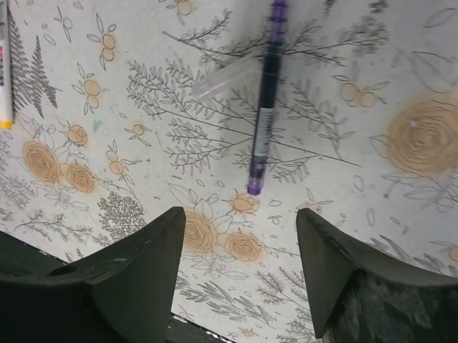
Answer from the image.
Does the yellow cap at pixel [3, 124] lie farther from the camera than the lilac pen at pixel [278, 19], or closer to it?
Farther.

Would a person carrying the lilac pen at pixel [278, 19] over to the yellow cap at pixel [3, 124] have to move it toward the right or the left side of the photo?
Left.

For moving the lilac pen at pixel [278, 19] to the yellow cap at pixel [3, 124], state the direction in the image: up or down.
Down.

